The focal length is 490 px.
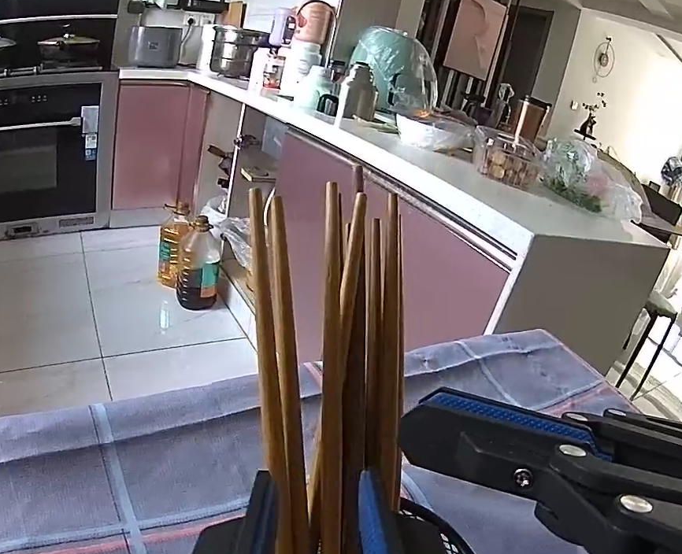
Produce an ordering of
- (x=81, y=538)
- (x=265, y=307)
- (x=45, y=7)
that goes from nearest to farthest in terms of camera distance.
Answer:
(x=265, y=307)
(x=81, y=538)
(x=45, y=7)

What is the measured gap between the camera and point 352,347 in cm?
16.8

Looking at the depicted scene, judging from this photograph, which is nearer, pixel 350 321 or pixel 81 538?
pixel 350 321

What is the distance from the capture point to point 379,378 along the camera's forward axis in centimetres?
16.9

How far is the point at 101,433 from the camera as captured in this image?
26.5cm

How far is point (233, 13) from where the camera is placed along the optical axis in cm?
232.9

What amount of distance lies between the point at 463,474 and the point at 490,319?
0.64 meters

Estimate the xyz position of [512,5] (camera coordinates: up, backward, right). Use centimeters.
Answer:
(229.9, -339.0, 140.7)

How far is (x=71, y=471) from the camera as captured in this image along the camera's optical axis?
23.8 cm

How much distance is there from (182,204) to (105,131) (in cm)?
63.3

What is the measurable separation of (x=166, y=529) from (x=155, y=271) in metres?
1.84

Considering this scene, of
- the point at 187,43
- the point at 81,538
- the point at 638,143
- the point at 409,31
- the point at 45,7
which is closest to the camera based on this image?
the point at 81,538

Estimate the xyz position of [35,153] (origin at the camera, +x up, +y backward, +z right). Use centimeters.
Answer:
(61.3, -181.9, -134.3)

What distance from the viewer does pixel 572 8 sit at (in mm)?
3712

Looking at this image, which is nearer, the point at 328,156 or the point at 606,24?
the point at 328,156

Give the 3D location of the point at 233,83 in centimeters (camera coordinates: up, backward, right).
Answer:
(73.8, -169.4, -38.7)

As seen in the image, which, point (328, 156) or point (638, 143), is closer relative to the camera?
point (328, 156)

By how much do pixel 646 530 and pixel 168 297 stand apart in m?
1.86

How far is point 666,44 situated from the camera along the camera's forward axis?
4054mm

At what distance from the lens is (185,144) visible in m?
2.17

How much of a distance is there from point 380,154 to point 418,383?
621 millimetres

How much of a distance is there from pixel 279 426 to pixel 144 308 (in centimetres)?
168.8

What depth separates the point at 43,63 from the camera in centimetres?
177.2
